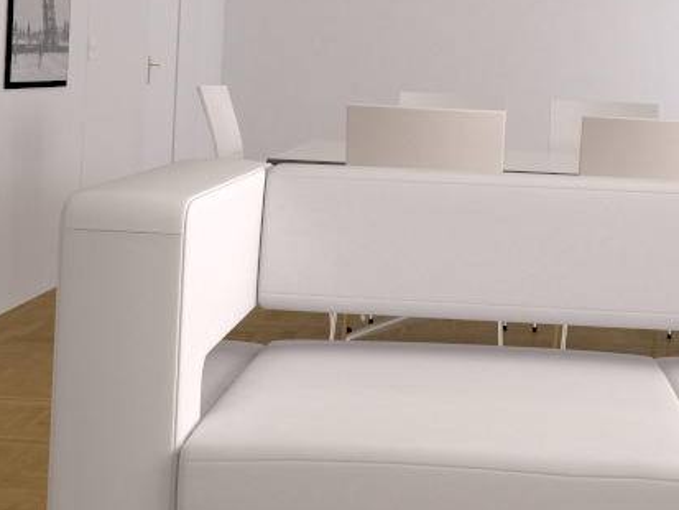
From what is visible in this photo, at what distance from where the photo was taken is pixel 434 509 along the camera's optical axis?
208 centimetres

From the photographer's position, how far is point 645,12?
34.2 feet

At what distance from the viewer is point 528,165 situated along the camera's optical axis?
4988mm

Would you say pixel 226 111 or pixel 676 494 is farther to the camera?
pixel 226 111

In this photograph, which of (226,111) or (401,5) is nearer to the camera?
(226,111)

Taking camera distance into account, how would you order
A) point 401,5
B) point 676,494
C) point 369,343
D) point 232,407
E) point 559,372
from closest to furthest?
point 676,494 < point 232,407 < point 559,372 < point 369,343 < point 401,5

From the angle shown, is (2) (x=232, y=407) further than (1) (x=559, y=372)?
No

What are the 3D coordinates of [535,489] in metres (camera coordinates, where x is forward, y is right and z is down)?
(2.06, 0.27, 0.32)

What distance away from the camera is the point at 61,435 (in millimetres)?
2137

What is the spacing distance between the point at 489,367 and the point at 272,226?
47 centimetres

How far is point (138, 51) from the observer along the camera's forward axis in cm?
770

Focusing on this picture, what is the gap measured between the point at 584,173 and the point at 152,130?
479cm

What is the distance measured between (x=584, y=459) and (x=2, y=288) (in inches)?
164

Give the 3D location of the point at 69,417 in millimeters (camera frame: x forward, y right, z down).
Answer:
(2130, -375, 223)

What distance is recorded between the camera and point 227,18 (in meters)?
10.8

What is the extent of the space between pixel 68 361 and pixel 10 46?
3.81m

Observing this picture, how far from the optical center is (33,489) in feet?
11.9

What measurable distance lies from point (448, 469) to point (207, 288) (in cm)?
46

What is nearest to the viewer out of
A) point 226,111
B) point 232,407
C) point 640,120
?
point 232,407

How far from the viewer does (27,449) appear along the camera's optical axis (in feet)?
13.0

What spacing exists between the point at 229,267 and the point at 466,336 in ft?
11.2

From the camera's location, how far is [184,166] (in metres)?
2.60

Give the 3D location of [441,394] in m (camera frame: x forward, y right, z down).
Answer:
(2.39, 0.17, 0.22)
